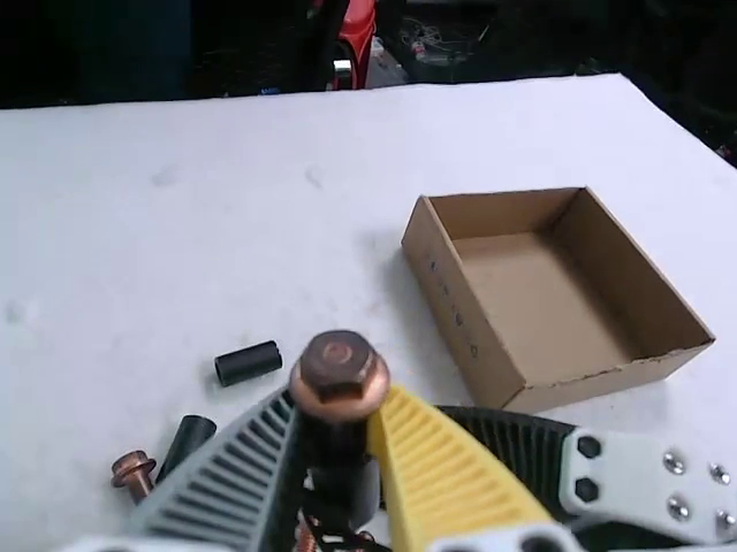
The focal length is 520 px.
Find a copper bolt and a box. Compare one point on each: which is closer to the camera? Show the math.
Copper bolt: pixel (339, 382), depth ≈ 10.7 cm
Box: pixel (556, 313), depth ≈ 42.5 cm
Compare the depths: 10.7 < 42.5
Answer: copper bolt
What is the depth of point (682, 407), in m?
0.39
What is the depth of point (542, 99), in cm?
68.0
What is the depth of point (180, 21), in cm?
54.9
